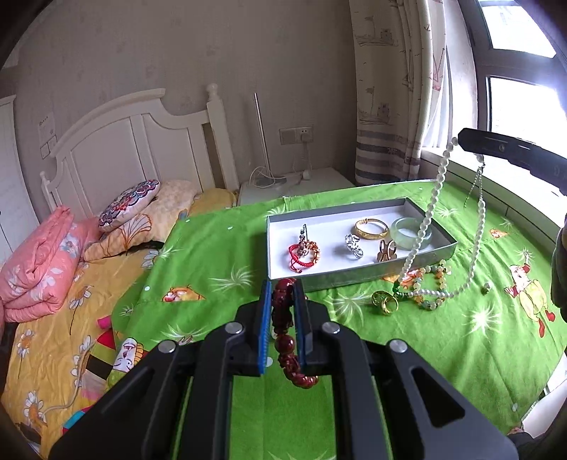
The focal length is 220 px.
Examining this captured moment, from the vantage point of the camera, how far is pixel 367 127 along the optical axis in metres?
0.826

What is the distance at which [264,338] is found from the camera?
7.6 cm

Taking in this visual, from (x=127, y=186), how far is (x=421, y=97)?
4.888ft

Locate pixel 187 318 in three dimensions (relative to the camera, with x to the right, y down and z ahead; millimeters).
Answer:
(-129, 116, 261)

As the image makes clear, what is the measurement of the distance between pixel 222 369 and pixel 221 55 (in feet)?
4.075

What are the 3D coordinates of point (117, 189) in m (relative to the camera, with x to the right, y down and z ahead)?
(-1.014, -0.265, 1.043)

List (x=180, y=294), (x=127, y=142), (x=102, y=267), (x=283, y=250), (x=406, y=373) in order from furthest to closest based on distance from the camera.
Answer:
1. (x=127, y=142)
2. (x=102, y=267)
3. (x=283, y=250)
4. (x=180, y=294)
5. (x=406, y=373)

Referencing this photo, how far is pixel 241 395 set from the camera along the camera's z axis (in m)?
0.172

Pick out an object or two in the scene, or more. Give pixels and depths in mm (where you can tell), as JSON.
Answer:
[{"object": "curtain", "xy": [390, 88], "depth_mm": 683}, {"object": "white nightstand", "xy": [294, 184], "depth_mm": 1014}, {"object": "pink quilt", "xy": [39, 269]}, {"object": "dark red bead bracelet", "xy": [288, 345]}, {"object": "green cloth", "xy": [220, 262], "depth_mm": 359}, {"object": "jade bangle", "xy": [411, 228]}]

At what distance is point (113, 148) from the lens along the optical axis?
36.05 inches

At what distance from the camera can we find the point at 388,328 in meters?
0.213

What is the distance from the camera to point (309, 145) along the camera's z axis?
112.6cm

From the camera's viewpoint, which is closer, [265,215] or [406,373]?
[406,373]

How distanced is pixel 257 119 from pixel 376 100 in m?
0.564

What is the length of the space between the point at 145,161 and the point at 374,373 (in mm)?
1310

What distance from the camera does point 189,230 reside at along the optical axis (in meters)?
0.470

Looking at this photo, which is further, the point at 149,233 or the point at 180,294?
the point at 149,233

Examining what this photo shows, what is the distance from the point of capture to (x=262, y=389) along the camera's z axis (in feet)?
0.582
